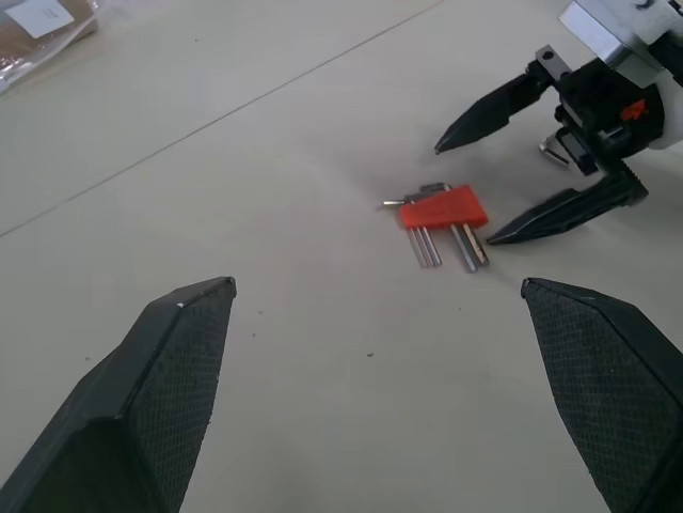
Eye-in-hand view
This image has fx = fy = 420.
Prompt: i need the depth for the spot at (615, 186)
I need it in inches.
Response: 8.4 inches.

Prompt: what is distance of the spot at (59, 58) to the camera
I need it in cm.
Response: 37.5 centimeters.

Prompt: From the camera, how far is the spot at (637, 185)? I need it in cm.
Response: 21.2 centimeters.

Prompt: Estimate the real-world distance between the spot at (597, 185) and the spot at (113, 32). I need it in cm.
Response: 44.6 centimeters.

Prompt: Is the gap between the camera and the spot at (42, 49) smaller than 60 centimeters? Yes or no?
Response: Yes.

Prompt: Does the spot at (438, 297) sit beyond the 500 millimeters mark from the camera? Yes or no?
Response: No.

